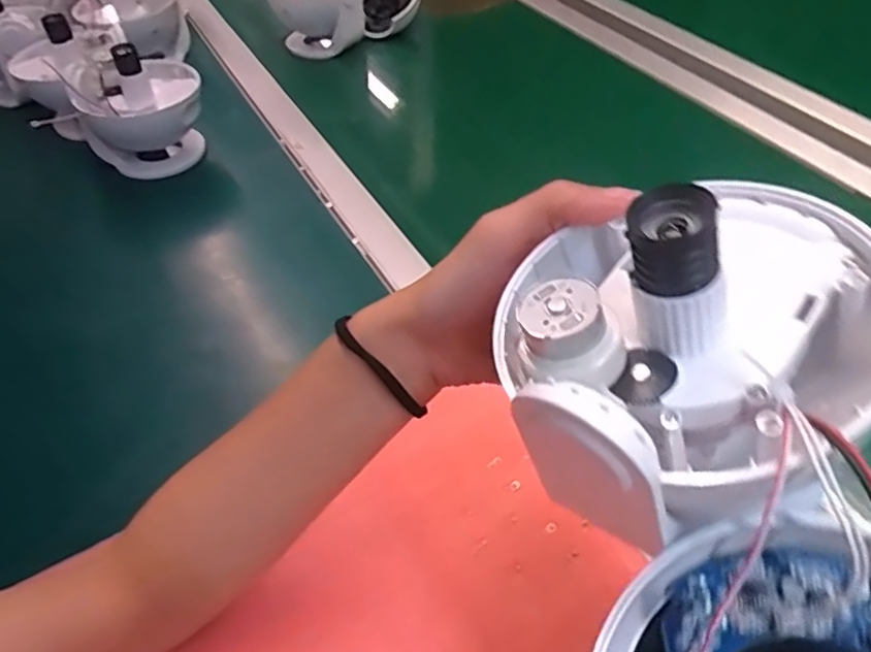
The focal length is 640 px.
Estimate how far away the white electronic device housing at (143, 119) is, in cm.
66.2
